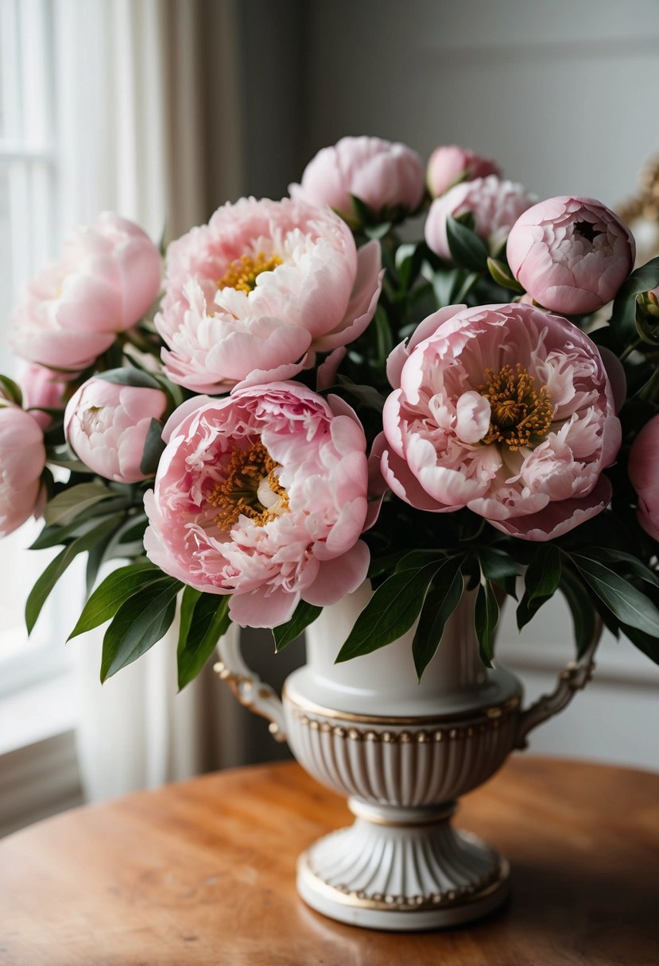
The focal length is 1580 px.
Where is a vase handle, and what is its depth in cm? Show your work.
Location: (560, 691)
Endpoints: (514, 746), (601, 621)
Span in the image = √((601 - 514)² + (746 - 621)²) = 152 px
True span ≈ 10.1 cm
Depth = focal length × true span / span in the image = 1580 × 10.1 / 152 = 105.0 cm
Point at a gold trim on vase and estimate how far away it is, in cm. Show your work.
Location: (398, 720)
Endpoints: (296, 716), (514, 711)
Span in the image = √((514 - 296)² + (716 - 711)²) = 218 px
True span ≈ 13.8 cm
Depth = focal length × true span / span in the image = 1580 × 13.8 / 218 = 100.0 cm
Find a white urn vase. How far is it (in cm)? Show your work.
Location: (398, 766)
Endpoints: (366, 584), (421, 929)
Span in the image = √((421 - 366)² + (929 - 584)²) = 349 px
True span ≈ 22.4 cm
Depth = focal length × true span / span in the image = 1580 × 22.4 / 349 = 101.4 cm
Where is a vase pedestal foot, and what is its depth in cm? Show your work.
Location: (402, 871)
Endpoints: (297, 867), (506, 875)
Span in the image = √((506 - 297)² + (875 - 867)²) = 209 px
True span ≈ 13.7 cm
Depth = focal length × true span / span in the image = 1580 × 13.7 / 209 = 103.6 cm
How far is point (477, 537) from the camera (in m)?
0.930
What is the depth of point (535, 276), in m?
0.862
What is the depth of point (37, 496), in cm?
95.3
